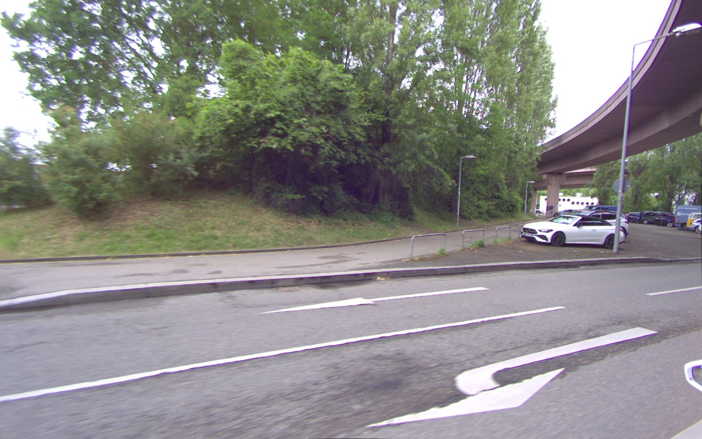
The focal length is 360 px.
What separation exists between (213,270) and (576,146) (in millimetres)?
61861

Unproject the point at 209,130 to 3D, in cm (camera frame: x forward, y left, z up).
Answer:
(1165, 467, 284)

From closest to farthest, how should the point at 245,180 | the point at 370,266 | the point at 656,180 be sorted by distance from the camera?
the point at 370,266 < the point at 245,180 < the point at 656,180

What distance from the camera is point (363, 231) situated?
14353mm

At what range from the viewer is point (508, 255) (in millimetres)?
11763

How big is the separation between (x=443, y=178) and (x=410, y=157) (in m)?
3.44

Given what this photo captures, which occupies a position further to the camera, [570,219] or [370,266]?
[570,219]

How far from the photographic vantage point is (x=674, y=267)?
11.7 meters

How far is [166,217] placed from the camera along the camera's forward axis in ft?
33.8

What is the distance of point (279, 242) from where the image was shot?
11030 mm

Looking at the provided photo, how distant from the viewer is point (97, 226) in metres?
9.37

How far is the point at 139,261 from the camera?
25.5 feet

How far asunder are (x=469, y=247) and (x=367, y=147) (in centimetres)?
671

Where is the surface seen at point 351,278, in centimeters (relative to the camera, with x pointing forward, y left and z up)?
(818, 5, -123)

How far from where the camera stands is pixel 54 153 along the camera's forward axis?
32.6ft

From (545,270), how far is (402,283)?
5.08m

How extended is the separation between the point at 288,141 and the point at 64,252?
6.52 metres

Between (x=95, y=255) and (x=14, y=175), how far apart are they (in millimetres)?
4176

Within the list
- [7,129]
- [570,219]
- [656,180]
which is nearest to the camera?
[7,129]

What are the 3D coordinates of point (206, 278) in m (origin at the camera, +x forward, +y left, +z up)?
(6.69, 2.74, -1.01)

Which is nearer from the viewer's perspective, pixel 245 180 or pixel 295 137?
pixel 295 137

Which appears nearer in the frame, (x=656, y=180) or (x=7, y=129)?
(x=7, y=129)

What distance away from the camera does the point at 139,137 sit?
10.2 metres
